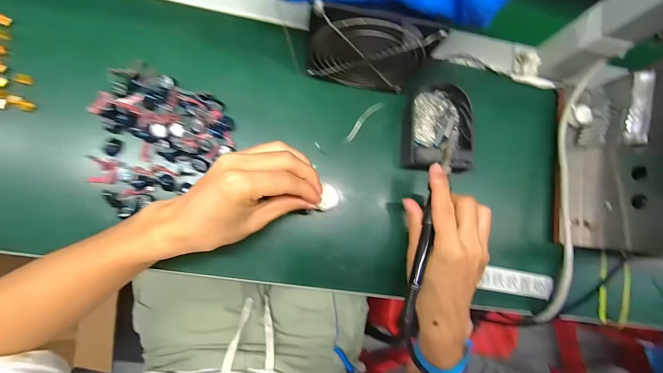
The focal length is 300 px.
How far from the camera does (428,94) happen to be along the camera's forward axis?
35.4cm

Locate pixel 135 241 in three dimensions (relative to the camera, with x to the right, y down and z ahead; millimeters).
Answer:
(-162, 45, 246)

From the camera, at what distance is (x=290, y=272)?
0.33 meters

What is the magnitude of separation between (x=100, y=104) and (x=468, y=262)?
399 millimetres

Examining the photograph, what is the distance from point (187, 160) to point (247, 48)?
0.484 ft

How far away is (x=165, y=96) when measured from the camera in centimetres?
31.9

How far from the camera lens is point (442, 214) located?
0.28 metres

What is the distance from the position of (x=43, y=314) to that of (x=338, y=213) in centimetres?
29.0

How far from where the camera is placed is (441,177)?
286 mm

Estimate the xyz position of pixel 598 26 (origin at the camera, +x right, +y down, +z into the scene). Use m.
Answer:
(0.278, -0.166, 0.310)

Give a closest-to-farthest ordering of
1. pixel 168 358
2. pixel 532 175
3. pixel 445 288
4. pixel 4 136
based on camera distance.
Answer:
1. pixel 445 288
2. pixel 4 136
3. pixel 532 175
4. pixel 168 358

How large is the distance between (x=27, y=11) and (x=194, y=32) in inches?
6.62

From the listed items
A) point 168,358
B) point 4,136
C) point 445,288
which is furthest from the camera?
point 168,358

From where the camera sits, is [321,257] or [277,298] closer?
[321,257]

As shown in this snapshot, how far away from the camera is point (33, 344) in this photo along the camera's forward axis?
0.912ft

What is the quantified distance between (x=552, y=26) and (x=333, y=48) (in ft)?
0.97

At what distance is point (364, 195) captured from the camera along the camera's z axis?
13.57 inches

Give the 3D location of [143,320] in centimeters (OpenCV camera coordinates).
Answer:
(-33.7, 23.9, 53.3)

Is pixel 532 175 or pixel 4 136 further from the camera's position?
pixel 532 175

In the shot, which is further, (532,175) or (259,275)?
(532,175)

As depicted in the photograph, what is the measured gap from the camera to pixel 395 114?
0.36 metres

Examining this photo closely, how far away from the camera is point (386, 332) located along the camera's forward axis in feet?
2.08

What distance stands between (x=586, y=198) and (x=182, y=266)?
470mm
